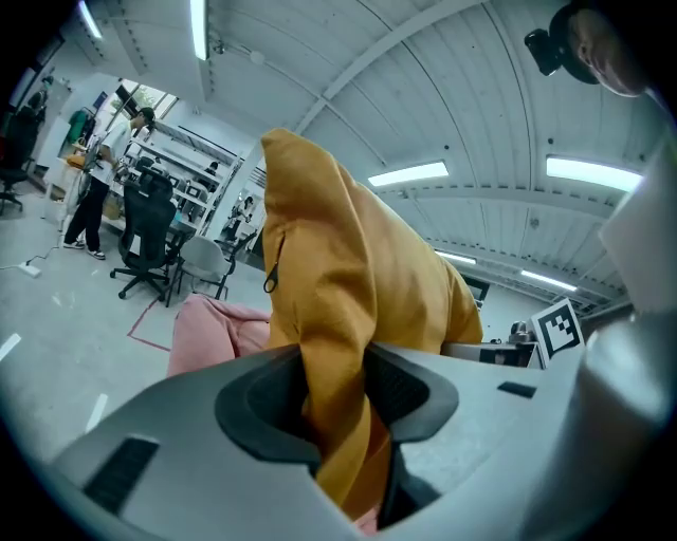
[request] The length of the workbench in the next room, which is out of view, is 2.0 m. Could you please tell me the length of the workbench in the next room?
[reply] The workbench in the next room is 2.0 m long.
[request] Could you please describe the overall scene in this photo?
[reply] This is a wide, fisheye view of an indoor workspace with a pale floor, bright ceiling lights and shelves in the background. In the foreground, gripper jaws are around a mustard-yellow fabric item, with some pink fabric behind it. A person stands on the left near some chairs, and a black-and-white square marker is visible on the right.
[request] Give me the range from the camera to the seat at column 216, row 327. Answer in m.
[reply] 0.25
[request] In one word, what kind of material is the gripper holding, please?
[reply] Fabric
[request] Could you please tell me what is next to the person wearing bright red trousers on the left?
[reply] The person on the left is actually wearing black trousers, and a dark office chair is nearby.
